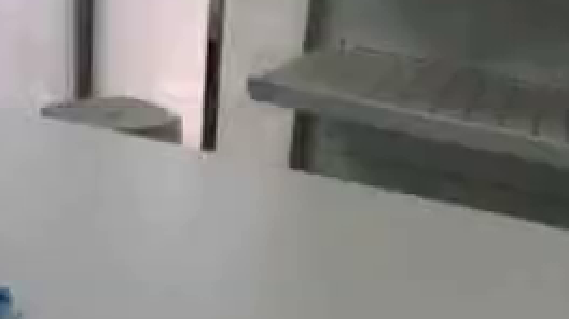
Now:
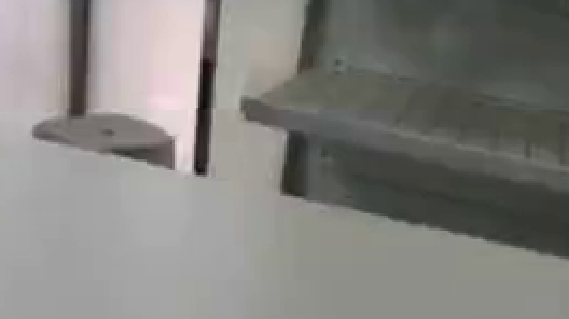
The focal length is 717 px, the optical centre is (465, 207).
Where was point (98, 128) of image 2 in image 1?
[104, 110]
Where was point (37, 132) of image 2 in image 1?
[45, 113]
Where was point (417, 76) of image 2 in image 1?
[422, 55]
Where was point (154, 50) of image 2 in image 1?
[159, 32]
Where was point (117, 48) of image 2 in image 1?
[122, 30]
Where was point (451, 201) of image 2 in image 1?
[458, 180]
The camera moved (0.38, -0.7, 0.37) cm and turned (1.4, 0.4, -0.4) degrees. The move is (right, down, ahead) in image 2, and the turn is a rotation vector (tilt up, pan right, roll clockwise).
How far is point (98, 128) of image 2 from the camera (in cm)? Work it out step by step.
Match in image 1: (104, 110)
Lens distortion: small
With the camera's turn undone = (104, 110) rotated by (-1.4, -0.4, 0.4) degrees = (99, 125)
Disparity in y = 125 − 128 = -3 px, too small to triangulate
Depth by eye ≈ 166.0 cm
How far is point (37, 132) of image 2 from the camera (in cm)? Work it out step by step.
Match in image 1: (45, 113)
Lens distortion: small
With the camera's turn undone = (45, 113) rotated by (-1.4, -0.4, 0.4) degrees = (40, 127)
Disparity in y = 127 − 132 = -5 px, too small to triangulate
Depth by eye ≈ 156.6 cm
